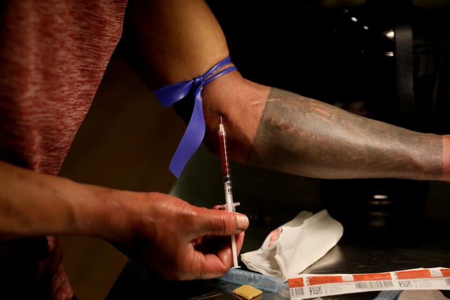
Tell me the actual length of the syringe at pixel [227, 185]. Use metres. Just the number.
0.15
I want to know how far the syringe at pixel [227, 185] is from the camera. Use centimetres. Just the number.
59
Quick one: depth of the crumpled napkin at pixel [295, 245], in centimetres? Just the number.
62
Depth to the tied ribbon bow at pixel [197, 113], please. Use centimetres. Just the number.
62
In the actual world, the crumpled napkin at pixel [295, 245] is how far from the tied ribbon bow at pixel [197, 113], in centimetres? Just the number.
16
